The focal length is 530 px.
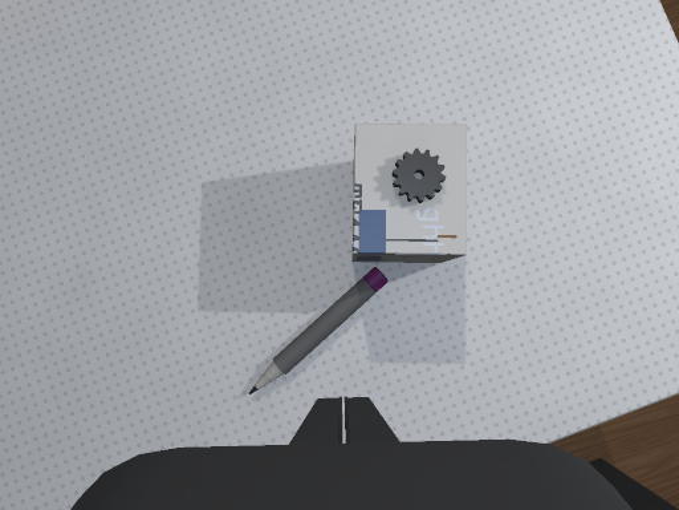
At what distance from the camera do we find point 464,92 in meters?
0.43

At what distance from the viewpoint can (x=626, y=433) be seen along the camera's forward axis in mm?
1017

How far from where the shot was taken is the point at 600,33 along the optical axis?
1.429 feet

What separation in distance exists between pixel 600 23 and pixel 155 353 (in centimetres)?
44.8

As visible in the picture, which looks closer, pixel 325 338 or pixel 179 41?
pixel 325 338

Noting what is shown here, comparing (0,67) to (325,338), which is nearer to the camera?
(325,338)

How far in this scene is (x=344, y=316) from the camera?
0.41 meters

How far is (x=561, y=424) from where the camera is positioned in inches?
16.35

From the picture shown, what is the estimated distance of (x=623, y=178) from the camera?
1.402 feet

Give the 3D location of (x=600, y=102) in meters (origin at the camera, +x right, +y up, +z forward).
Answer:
(0.211, 0.123, 0.432)

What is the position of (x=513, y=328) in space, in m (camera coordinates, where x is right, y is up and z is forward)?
(0.137, -0.058, 0.421)

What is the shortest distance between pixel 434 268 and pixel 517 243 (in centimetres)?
7.0

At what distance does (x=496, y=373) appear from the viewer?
419 mm

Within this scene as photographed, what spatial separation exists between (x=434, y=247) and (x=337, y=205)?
0.12 m

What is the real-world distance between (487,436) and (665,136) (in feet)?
0.91

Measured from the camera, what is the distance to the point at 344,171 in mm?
432
